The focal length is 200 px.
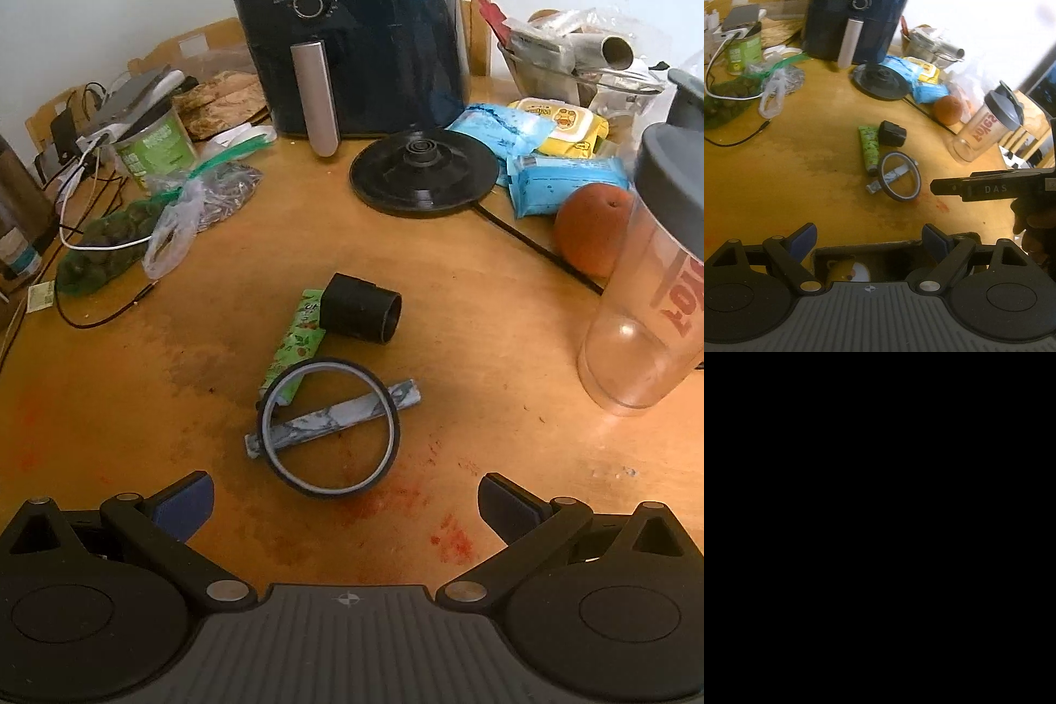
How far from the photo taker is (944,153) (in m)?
0.44

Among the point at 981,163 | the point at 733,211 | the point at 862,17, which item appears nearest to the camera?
the point at 733,211

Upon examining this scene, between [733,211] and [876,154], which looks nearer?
[733,211]

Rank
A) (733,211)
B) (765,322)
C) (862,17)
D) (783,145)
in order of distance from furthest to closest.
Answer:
(862,17) > (783,145) > (733,211) > (765,322)

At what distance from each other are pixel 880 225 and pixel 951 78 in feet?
1.60

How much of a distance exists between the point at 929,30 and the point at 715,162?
641mm

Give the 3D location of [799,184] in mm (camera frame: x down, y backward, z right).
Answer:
(12, -288, -122)

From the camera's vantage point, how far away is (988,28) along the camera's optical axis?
66.1cm

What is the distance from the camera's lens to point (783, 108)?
0.35m

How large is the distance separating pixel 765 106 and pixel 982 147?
446 mm

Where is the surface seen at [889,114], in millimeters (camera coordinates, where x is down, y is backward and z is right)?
(-138, -438, 22)

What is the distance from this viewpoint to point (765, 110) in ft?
1.03

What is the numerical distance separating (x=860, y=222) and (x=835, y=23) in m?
0.45

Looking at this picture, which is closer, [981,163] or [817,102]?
[817,102]

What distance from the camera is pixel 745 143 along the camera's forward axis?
0.28 metres

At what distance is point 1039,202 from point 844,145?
1.017 feet

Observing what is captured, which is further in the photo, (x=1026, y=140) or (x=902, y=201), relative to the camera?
(x=1026, y=140)

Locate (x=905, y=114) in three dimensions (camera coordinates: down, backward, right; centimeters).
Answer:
(-14.7, -45.9, 6.1)

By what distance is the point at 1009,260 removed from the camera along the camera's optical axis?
76 mm

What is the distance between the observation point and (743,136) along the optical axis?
0.29 m

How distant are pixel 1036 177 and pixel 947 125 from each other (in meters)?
0.36

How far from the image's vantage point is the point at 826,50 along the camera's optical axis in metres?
0.44

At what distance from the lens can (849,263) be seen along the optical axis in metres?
0.22
